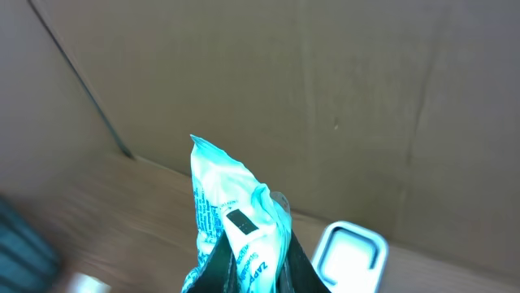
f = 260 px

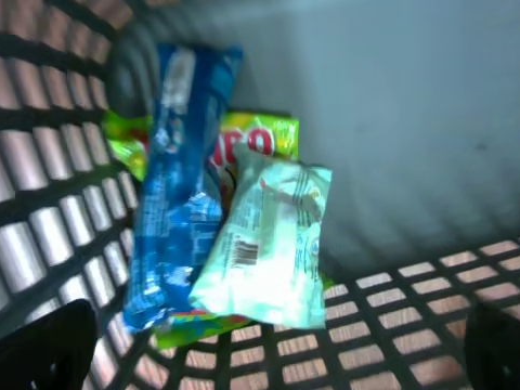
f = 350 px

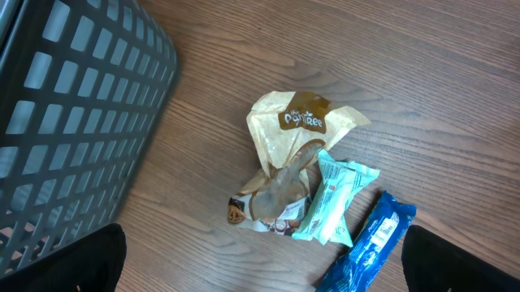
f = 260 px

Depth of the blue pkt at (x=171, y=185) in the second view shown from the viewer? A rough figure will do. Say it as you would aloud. eight inches
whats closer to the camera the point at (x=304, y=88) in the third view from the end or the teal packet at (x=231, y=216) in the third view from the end the teal packet at (x=231, y=216) in the third view from the end
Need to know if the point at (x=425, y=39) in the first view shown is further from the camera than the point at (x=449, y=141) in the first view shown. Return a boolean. false
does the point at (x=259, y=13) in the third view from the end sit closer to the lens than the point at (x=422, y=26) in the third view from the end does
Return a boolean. false
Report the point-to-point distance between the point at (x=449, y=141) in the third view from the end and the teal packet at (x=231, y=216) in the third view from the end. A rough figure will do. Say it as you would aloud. thirteen inches
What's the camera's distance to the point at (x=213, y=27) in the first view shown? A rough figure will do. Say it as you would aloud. fifteen inches
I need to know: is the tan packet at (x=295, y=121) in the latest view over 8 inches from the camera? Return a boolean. true
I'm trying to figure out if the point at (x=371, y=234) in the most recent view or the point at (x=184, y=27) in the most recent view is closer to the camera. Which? the point at (x=371, y=234) in the most recent view
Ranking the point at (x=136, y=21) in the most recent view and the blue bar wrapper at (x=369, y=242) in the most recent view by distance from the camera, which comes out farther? the blue bar wrapper at (x=369, y=242) in the most recent view
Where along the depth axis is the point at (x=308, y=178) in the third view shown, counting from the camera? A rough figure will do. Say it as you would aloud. fifteen inches
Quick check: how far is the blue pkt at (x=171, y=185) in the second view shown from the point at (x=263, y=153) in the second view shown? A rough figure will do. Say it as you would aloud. three inches
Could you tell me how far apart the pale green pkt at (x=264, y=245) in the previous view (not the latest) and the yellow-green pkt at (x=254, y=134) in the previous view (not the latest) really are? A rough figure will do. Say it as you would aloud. four inches
